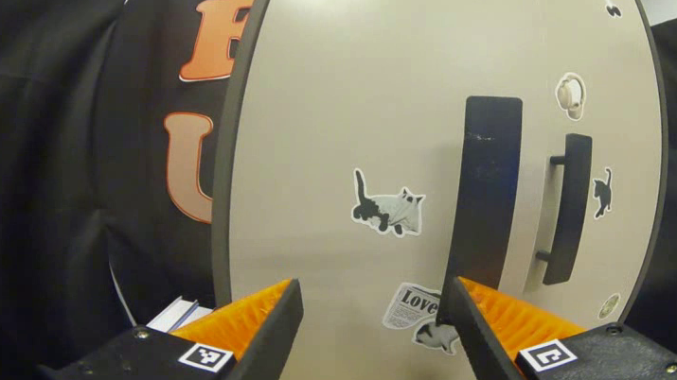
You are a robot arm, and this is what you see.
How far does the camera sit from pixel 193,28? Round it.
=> 0.65 metres
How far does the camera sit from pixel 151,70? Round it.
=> 0.66 metres
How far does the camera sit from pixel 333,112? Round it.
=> 0.22 metres
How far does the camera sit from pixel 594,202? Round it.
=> 0.21 metres
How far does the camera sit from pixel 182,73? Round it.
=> 0.66 metres
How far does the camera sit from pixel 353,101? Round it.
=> 0.22 metres
